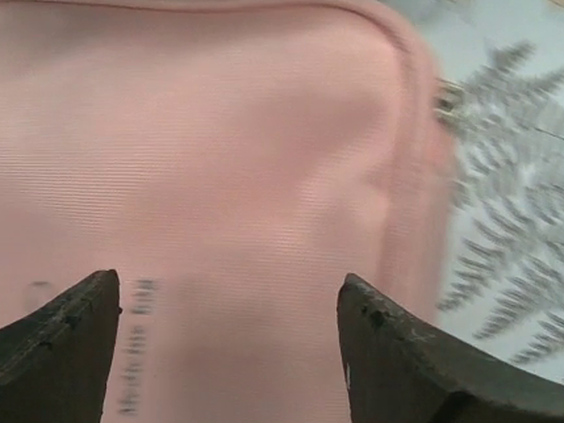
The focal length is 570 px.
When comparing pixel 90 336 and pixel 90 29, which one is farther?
pixel 90 29

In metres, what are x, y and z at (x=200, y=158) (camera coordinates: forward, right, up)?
(0.192, -0.028, 0.018)

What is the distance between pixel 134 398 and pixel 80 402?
100 millimetres

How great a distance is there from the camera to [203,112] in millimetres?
191

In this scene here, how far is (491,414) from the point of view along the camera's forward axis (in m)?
0.063

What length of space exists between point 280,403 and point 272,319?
29 mm

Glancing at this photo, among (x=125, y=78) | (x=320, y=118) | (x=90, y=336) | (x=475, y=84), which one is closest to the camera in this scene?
(x=90, y=336)

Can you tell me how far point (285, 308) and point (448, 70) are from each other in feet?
0.446

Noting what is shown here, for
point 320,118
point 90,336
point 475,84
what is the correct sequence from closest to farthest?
point 90,336, point 320,118, point 475,84

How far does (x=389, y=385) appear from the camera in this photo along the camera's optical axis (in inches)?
3.93

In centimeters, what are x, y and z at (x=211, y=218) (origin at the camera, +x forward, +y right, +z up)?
(19.4, -2.5, -0.2)

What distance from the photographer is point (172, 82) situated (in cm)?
19.4

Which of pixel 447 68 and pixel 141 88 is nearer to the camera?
pixel 141 88

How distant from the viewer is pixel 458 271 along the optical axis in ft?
0.849

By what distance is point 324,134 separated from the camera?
7.12 inches

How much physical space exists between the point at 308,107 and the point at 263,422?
10.7 centimetres

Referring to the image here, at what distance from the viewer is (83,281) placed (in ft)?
0.434

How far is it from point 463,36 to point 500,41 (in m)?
0.015

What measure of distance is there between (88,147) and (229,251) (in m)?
0.066

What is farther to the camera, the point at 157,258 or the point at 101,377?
the point at 157,258

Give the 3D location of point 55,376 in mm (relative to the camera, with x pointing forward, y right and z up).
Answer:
(94, -39, -29)

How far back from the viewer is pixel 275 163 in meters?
0.187

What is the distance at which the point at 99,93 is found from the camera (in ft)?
0.670
